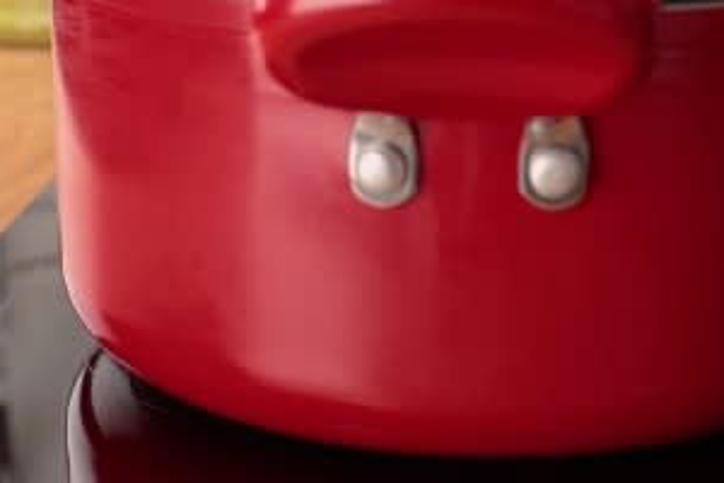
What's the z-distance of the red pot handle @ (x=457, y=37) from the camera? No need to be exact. 712 millimeters or so.
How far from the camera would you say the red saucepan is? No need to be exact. Close to 757 millimeters.
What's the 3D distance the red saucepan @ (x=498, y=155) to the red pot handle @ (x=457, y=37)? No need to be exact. Looks like 54 millimeters.
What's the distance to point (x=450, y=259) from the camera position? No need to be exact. I'd estimate 767 millimeters.
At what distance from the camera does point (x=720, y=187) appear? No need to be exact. Looks like 776 millimeters.
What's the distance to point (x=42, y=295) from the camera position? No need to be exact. 965 millimeters, roughly.
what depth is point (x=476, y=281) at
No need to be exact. I'd estimate 768 millimeters.
